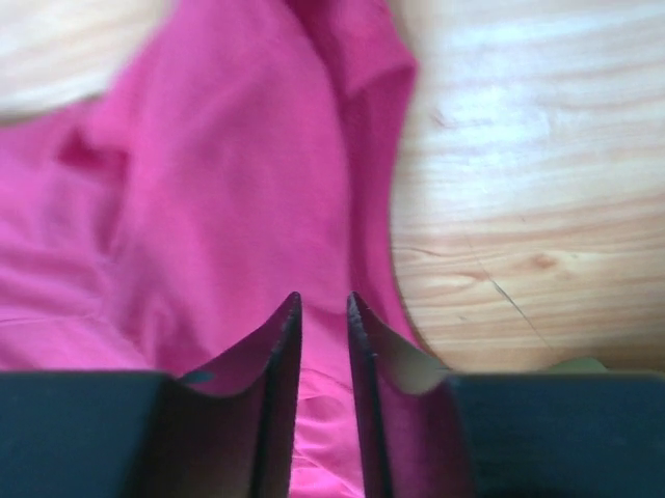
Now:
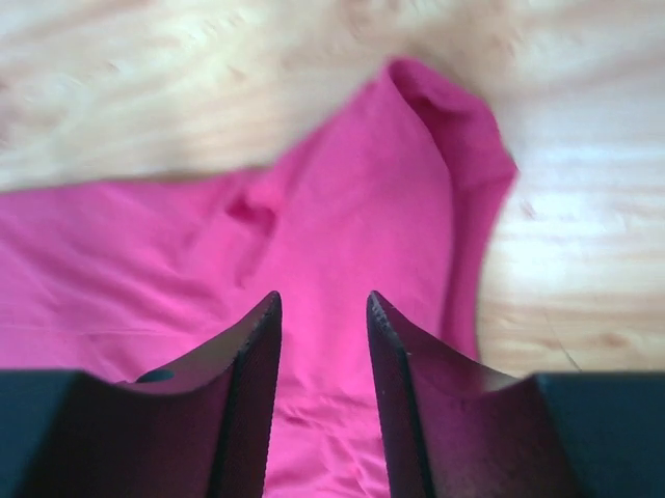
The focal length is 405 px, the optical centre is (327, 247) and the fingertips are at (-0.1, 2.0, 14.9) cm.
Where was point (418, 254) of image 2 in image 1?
[310, 187]
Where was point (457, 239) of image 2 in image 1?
[355, 162]
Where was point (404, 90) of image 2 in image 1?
out of view
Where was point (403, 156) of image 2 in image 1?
[264, 54]
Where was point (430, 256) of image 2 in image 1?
[324, 188]
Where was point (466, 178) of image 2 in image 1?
[351, 79]
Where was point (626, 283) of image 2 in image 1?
[554, 196]
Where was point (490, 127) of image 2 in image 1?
[374, 3]
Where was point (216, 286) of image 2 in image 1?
[81, 257]
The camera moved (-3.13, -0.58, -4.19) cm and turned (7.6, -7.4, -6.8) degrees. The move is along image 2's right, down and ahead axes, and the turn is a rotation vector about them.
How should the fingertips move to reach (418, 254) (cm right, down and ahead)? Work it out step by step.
Match in image 1: (310, 187)
Lens distortion: small
Corrected for the turn = (310, 187) rotated by (-7.6, 7.4, 6.8) degrees = (366, 243)
Parallax in x = 366 - 418 = -52 px
Pixels from centre = 366 - 327 = 39 px
Depth = (focal length * move right - pixels from centre * move ahead) / parallax = (405 * (-3.13) - 39 * (-4.19)) / (-52) = (-1267.65 - (-163.41)) / (-52) = -1104.24 / (-52) = 21.2 cm
Right of the camera = (x - centre x) * depth / focal length = (418 - 327) * 21.2 / 405 = 4.8 cm
Down from the camera = (y - centre y) * depth / focal length = (254 - 247) * 21.2 / 405 = 0.4 cm
From the fingertips = (right, down, depth) - fingertips = (4.8, 0.4, 21.2) - (-0.1, 2.0, 14.9) = (4.9, -1.6, 6.3) cm
Between the fingers? no
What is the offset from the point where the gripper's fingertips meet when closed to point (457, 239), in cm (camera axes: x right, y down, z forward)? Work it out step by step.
Match in image 1: (355, 162)
Lens distortion: small
Corrected for the turn = (355, 162) rotated by (-7.6, 7.4, 6.8) degrees = (414, 223)
Parallax in x = 414 - 457 = -43 px
Pixels from centre = 414 - 327 = 87 px
Depth = (focal length * move right - pixels from centre * move ahead) / parallax = (405 * (-3.13) - 87 * (-4.19)) / (-43) = (-1267.65 - (-364.53)) / (-43) = -903.12 / (-43) = 21.0 cm
Right of the camera = (x - centre x) * depth / focal length = (457 - 327) * 21.0 / 405 = 6.7 cm
Down from the camera = (y - centre y) * depth / focal length = (239 - 247) * 21.0 / 405 = -0.4 cm
From the fingertips = (right, down, depth) - fingertips = (6.7, -0.4, 21.0) - (-0.1, 2.0, 14.9) = (6.8, -2.4, 6.1) cm
Between the fingers? no
